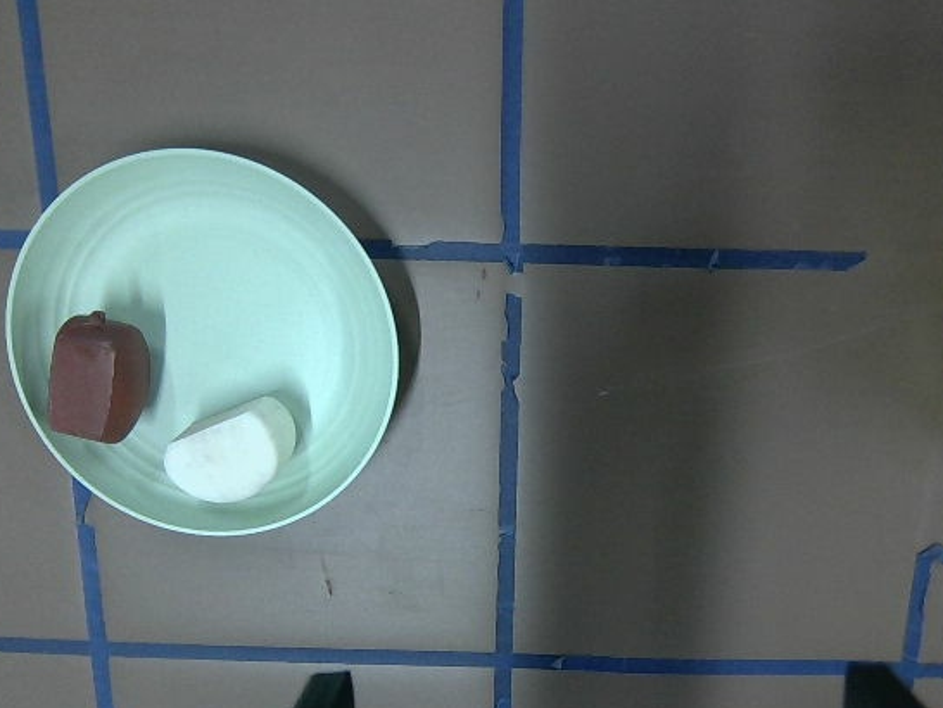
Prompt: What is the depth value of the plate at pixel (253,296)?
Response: The depth is 42.1 cm.

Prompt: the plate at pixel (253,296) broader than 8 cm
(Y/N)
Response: Y.

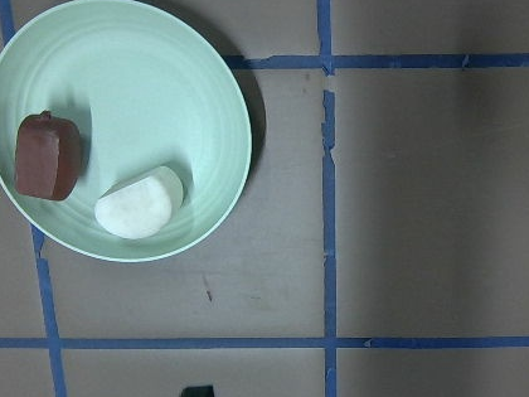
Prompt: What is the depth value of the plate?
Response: The depth is 44.2 cm.

